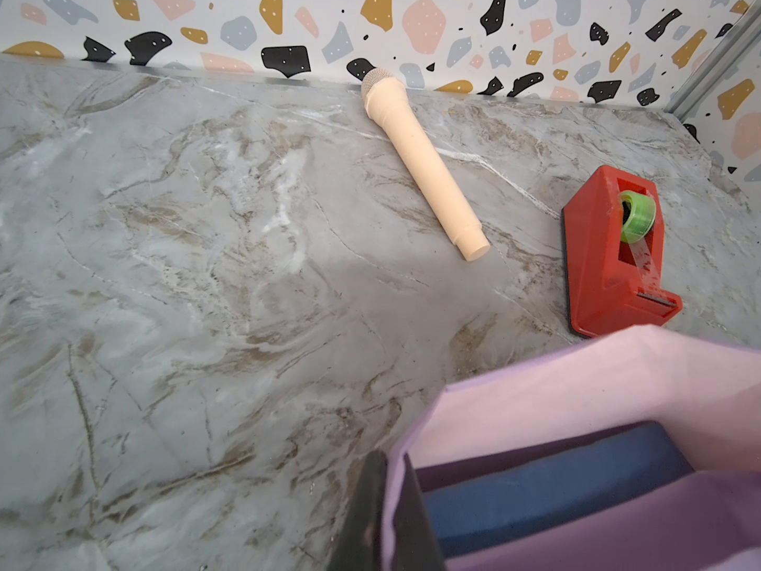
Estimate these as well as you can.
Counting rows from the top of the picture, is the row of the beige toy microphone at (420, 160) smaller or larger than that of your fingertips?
smaller
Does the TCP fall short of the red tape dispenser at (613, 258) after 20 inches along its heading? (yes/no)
no
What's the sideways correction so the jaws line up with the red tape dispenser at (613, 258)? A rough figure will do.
right 8 inches
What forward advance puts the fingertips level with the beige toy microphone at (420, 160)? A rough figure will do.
approximately 12 inches
